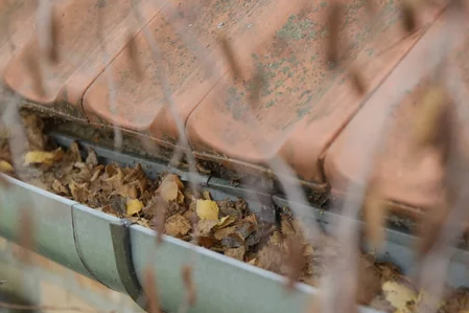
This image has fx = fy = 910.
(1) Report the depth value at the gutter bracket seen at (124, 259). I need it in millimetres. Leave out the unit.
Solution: 921
